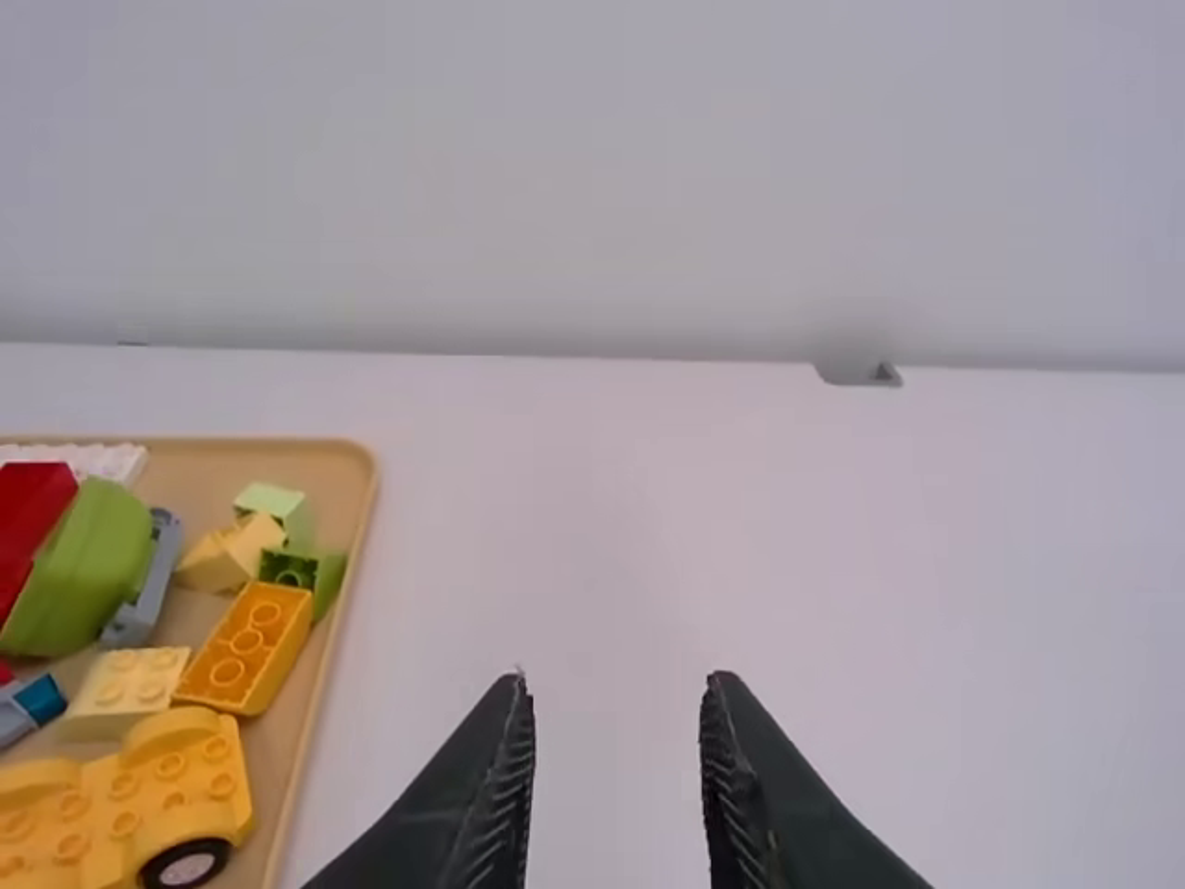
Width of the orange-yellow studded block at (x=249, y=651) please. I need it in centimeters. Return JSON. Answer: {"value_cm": 3.9}
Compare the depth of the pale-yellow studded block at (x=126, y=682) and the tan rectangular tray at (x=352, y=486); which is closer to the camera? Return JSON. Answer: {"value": "pale-yellow studded block"}
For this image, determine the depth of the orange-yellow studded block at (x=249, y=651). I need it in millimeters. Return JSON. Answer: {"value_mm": 327}
